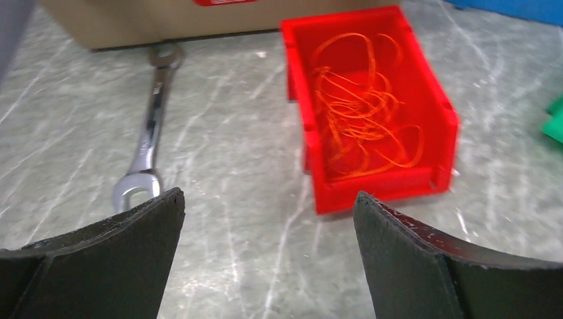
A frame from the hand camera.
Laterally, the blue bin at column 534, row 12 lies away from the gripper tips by 32.7 cm right.
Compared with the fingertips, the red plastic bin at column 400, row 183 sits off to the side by 10.6 cm right.
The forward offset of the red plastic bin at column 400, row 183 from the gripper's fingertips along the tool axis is 5.9 cm.
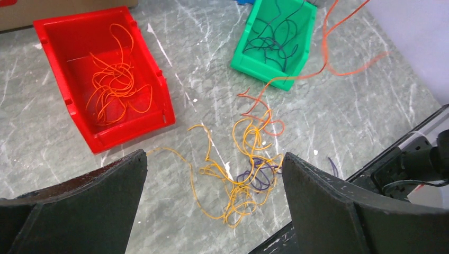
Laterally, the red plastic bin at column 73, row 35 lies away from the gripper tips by 21.0 cm left.
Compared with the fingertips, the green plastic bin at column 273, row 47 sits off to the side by 10.8 cm right.
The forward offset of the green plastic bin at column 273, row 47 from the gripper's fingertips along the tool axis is 36.2 cm.
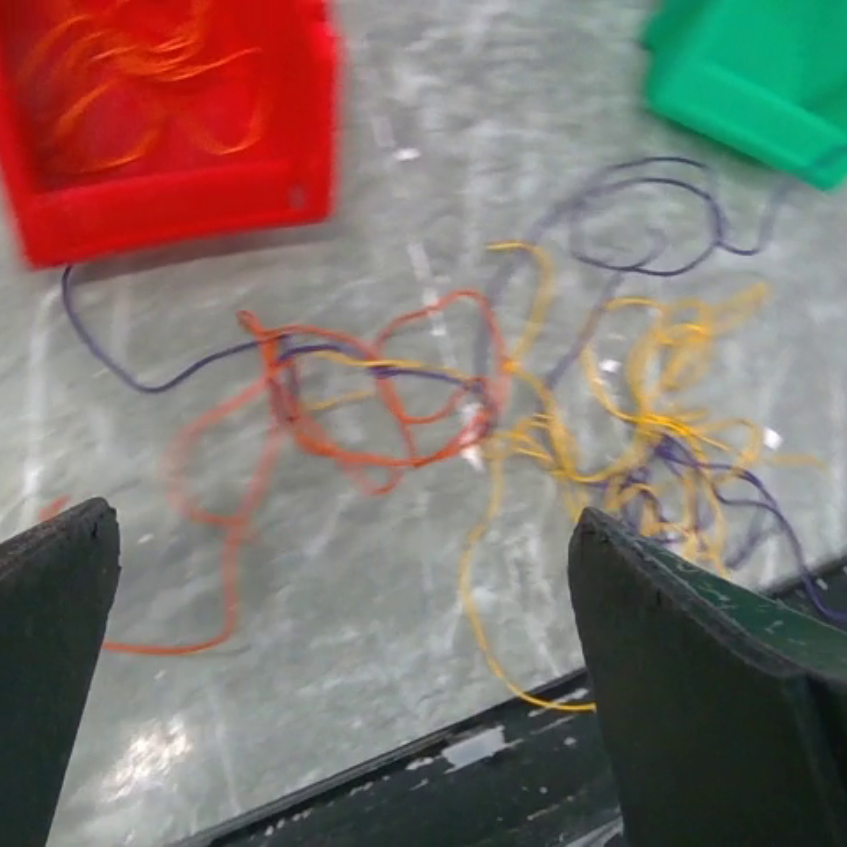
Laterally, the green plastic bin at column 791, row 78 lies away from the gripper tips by 24.3 cm right.
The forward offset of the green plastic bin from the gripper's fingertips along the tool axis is 35.4 cm.
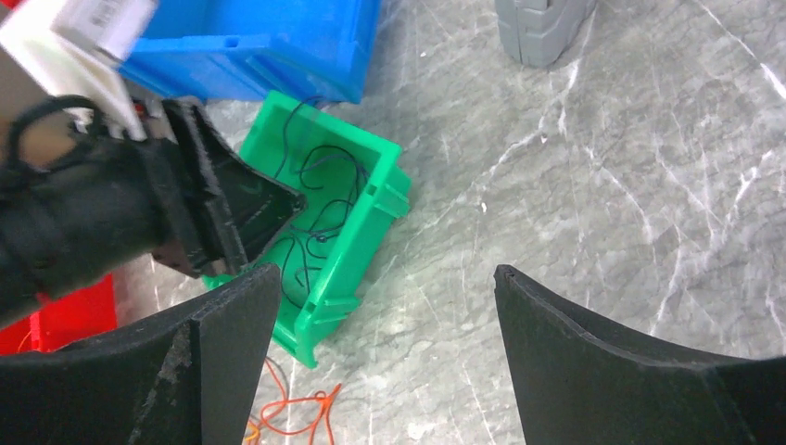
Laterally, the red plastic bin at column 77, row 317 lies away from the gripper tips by 29.9 cm left.
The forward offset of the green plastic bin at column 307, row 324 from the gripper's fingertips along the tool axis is 3.9 cm.
